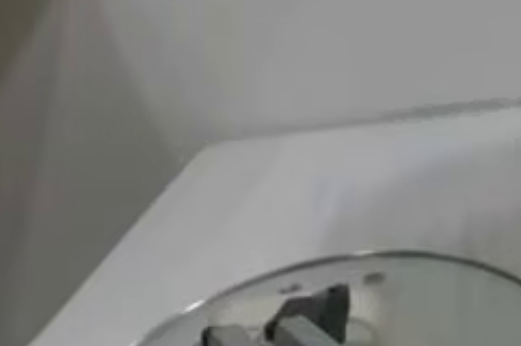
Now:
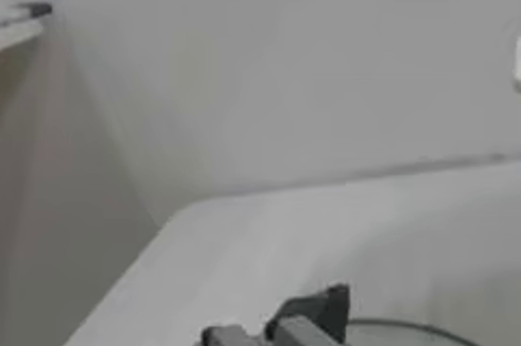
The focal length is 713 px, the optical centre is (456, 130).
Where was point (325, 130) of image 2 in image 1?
[349, 70]
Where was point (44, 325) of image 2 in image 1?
[65, 266]
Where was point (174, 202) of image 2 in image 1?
[195, 142]
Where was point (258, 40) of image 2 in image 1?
out of view
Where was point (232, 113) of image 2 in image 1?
[255, 51]
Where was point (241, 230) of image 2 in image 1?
[264, 168]
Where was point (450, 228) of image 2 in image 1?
[479, 166]
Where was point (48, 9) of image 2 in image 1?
out of view
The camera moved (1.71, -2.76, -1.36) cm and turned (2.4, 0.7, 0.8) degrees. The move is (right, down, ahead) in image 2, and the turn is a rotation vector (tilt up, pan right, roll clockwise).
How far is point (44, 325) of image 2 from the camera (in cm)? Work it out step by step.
Same point in image 1: (65, 266)
Lens distortion: small
With the camera's turn undone = (65, 266) rotated by (-2.4, -0.7, -0.8) degrees = (52, 304)
Parallax in y = 304 − 325 = -21 px
Pixels from centre = 304 − 130 = 174 px
Depth = (focal length × move down − pixels from centre × move ahead) ÷ parallax = (713 × (-2.76) − 174 × (-1.36)) ÷ (-21) = (-1967.88 − (-236.64)) ÷ (-21) = -1731.24 ÷ (-21) = 82.4 cm
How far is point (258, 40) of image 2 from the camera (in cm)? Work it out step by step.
Same point in image 1: out of view, so can't triangulate
Depth by eye ≈ 69.2 cm
